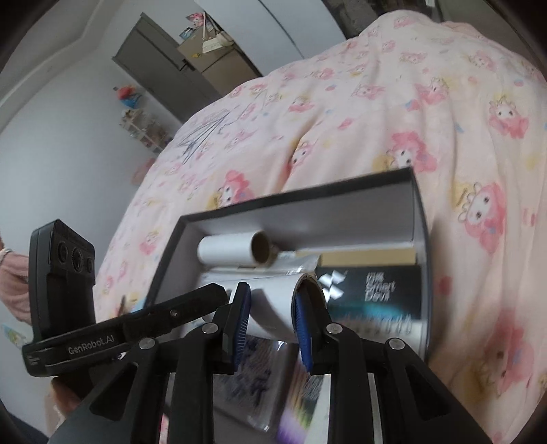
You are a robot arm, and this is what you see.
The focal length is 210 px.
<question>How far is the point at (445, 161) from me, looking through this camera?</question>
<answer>Roughly 7.1 inches.</answer>
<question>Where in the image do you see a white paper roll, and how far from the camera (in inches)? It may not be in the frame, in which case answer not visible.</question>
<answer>(229, 253), 10.2 inches</answer>
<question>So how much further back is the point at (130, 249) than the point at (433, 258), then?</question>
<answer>Roughly 17.1 inches.</answer>
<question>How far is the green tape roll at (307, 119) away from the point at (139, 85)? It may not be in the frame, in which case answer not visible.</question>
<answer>not visible</answer>
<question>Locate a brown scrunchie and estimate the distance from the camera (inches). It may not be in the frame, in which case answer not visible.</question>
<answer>not visible</answer>
